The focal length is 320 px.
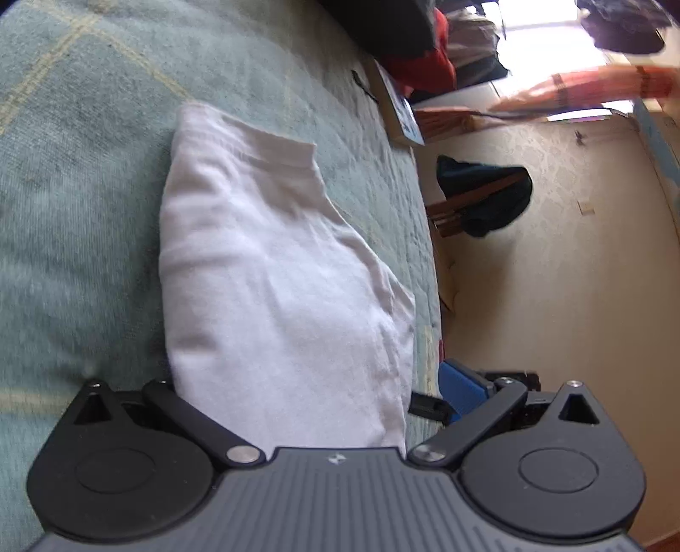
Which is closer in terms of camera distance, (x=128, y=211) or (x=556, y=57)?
(x=128, y=211)

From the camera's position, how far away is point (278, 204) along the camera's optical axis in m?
0.160

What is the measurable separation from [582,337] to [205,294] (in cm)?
168.3

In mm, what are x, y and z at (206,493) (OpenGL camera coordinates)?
(-25, -39, -47)

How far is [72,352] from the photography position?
7.0 centimetres

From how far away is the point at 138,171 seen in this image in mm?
100

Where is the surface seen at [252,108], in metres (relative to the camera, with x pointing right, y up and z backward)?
(-0.053, 0.113, -0.172)

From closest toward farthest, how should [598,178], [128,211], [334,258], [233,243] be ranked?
[128,211]
[233,243]
[334,258]
[598,178]

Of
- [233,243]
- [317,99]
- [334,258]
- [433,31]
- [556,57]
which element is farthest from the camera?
[556,57]

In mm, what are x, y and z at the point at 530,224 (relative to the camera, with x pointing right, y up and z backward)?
(1010, 326, -1416)

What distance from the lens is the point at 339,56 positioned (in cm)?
35.9

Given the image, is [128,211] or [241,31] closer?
[128,211]

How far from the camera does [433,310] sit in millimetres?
578

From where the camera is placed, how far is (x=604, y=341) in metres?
1.136

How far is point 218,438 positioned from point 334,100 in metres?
0.334

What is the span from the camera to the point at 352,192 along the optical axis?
0.289m

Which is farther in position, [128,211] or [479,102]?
[479,102]

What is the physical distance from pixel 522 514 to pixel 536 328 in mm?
1607

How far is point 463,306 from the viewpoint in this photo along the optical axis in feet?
4.994

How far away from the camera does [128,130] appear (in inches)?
3.74

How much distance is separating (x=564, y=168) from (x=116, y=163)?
194.4cm

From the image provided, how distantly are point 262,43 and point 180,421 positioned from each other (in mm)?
262

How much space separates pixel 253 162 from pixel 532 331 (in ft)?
5.182
